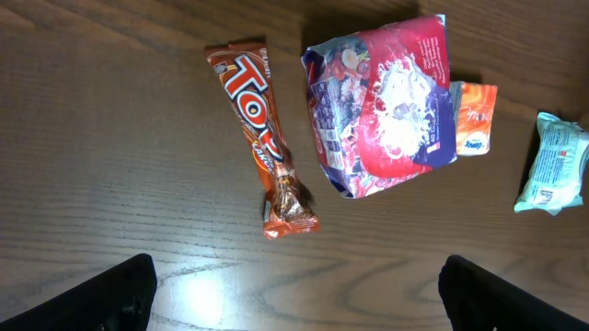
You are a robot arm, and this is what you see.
Q: Say the depth of the point at (370, 199). (in inches)
A: 12.7 inches
Q: Estimate how far from the lens the point at (79, 117) is. (in inches)
A: 8.9 inches
Q: Is the point at (542, 62) further back in the scene than the point at (25, 78)?
A: Yep
Q: What distance separates the point at (183, 89) from the point at (360, 214) in inches?
A: 8.3 inches
Q: Which of the point at (373, 115) or the point at (360, 214) is the shorter distance from the camera?
A: The point at (373, 115)
Q: please estimate depth for the point at (183, 89)
(in inches)
A: 9.7 inches
Q: How far do you reckon the point at (79, 117) is from the point at (373, 115) in inches?
A: 8.9 inches
